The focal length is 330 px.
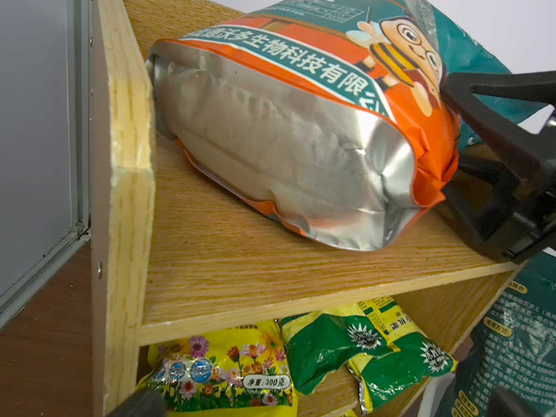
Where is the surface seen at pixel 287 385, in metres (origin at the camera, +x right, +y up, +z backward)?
(0.010, -0.132, -0.276)

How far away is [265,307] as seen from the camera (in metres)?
0.16

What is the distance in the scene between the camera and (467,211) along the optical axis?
240 mm

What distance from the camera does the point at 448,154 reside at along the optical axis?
0.590 feet

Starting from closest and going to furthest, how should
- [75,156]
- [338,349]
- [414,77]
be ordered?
[414,77], [338,349], [75,156]

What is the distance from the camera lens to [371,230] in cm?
16.3

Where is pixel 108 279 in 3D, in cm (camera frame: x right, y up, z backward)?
(-5.4, -2.1, -11.7)

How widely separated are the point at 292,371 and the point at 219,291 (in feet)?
0.54

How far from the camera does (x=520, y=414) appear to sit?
2.88 inches

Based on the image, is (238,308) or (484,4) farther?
(484,4)

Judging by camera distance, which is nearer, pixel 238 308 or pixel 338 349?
pixel 238 308

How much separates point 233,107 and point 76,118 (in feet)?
1.62

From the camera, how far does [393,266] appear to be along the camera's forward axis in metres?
0.20

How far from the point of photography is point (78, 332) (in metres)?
0.47

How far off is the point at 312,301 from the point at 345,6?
0.17 metres

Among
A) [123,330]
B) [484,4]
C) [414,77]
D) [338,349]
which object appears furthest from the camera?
[484,4]

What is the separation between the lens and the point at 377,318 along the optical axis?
32.3 cm

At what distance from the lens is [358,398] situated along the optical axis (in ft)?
0.98

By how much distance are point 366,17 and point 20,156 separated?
1.625ft

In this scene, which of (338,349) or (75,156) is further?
(75,156)

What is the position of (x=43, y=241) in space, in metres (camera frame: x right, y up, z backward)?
(-0.362, -0.046, -0.579)

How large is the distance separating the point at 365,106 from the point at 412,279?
11.0 centimetres

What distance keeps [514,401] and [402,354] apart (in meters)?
0.25
